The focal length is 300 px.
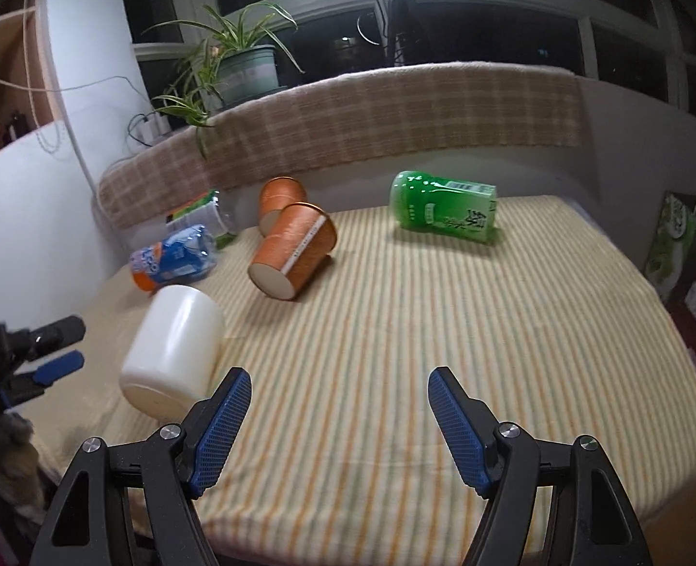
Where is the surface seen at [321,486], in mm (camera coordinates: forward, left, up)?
(146, 15, -121)

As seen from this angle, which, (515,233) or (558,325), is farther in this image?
(515,233)

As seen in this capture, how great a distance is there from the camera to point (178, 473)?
0.177 ft

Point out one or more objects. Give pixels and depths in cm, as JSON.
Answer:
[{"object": "cup", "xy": [174, 346], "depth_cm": 18.6}]

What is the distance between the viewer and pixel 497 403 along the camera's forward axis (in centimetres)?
16.5

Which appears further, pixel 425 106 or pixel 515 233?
pixel 425 106

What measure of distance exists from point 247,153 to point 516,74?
0.429 metres

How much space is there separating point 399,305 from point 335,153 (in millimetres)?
272

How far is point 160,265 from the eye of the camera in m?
0.343

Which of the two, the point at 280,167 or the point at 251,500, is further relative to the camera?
the point at 280,167

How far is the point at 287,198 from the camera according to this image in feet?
1.244

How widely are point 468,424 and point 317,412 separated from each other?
0.136 meters

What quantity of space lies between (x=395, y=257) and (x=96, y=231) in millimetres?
648

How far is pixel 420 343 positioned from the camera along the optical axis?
0.219 meters

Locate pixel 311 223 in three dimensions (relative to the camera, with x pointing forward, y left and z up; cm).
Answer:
(29.1, 3.7, 6.0)

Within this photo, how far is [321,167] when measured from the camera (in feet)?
1.409

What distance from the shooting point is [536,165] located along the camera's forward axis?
0.378 metres

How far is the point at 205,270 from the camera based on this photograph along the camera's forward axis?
38.1cm
